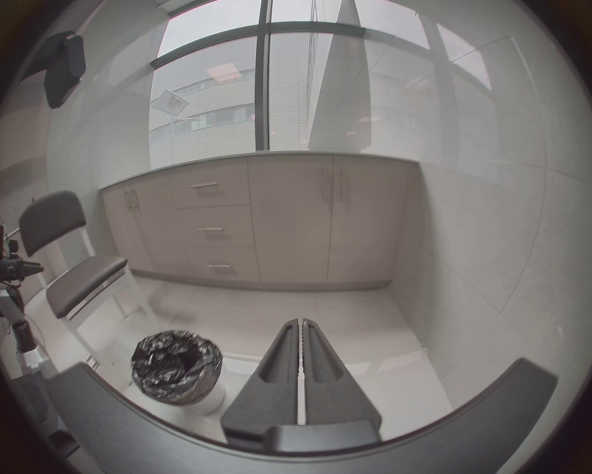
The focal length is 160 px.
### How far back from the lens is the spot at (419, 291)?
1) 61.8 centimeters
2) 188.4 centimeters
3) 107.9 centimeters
1)

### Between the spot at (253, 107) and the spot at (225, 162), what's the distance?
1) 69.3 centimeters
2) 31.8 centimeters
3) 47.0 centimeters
1)

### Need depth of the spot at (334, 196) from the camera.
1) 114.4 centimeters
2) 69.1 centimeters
2)

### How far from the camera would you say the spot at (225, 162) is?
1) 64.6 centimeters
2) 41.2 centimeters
1)

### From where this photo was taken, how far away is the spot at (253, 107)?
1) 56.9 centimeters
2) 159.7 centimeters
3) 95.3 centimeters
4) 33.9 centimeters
3)

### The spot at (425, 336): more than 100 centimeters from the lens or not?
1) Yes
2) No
2)

